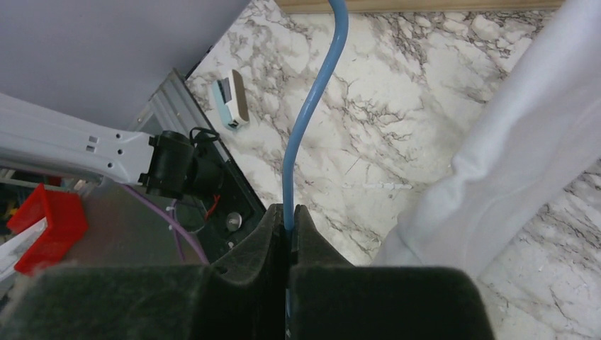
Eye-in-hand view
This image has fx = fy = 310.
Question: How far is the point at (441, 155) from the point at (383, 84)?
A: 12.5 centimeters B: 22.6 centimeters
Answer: A

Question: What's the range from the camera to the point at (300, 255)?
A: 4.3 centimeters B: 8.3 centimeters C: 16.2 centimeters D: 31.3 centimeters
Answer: B

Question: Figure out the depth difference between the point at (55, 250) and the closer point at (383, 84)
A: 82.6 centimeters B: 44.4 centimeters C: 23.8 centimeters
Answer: C

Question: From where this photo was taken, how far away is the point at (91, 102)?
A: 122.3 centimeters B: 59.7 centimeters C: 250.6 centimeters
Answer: B

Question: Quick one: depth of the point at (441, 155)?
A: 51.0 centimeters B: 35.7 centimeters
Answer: B

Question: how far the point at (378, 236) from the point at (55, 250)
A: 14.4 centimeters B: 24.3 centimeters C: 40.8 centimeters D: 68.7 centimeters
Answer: D

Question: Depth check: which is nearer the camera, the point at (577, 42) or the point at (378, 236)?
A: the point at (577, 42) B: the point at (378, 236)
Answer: A

